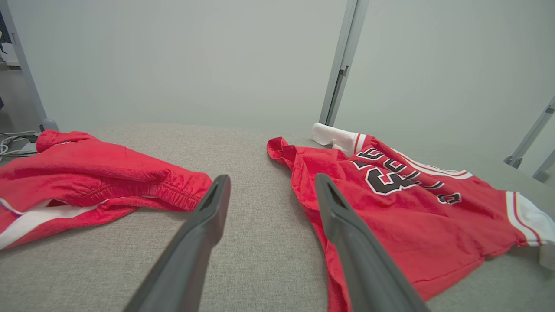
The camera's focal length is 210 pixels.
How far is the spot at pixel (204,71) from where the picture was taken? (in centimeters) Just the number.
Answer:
70.1
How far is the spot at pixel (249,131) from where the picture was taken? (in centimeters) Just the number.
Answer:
49.2
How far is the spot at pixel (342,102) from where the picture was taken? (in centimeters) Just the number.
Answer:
82.1
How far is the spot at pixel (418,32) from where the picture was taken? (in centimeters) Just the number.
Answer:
70.4
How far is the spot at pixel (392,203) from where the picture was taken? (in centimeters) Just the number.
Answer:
28.8
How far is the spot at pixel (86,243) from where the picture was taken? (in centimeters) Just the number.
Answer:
20.0
